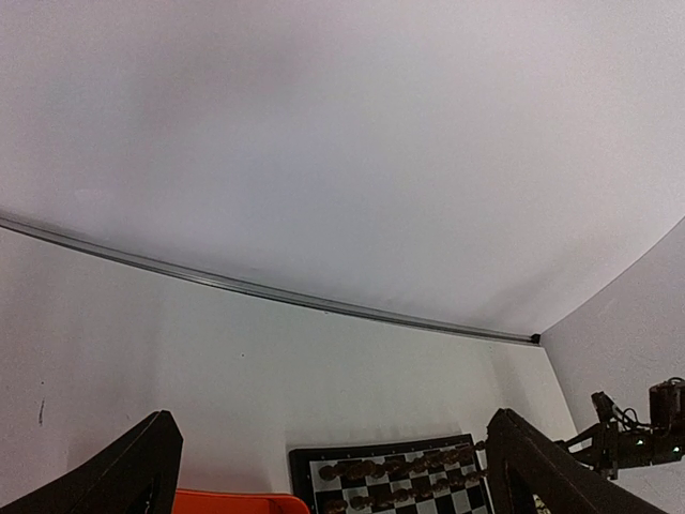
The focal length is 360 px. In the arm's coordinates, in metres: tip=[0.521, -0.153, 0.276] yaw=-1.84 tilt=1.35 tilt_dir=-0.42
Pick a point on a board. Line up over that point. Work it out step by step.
Board: pixel (315, 492)
Going straight down, the gripper lands at: (170, 509)
Error right in the image ≈ 0.132 m
Error up in the image ≈ 0.042 m
Image right, in the arm's axes = (cos(yaw), sin(yaw)) = (cos(-1.84), sin(-1.84)) = (-0.266, -0.964)
Image up, in the arm's axes = (-sin(yaw), cos(yaw)) = (0.964, -0.266)
Move = error right × image right + error up × image up = 0.132 × (-0.266, -0.964) + 0.042 × (0.964, -0.266) = (0.005, -0.138) m
Goal = tip + move = (0.521, -0.153) + (0.005, -0.138) = (0.526, -0.291) m
Length of the move = √(0.005² + (-0.138)²) = 0.138 m
Lined up already (within 0.02 m)? 0.138 ≥ 0.02, so no
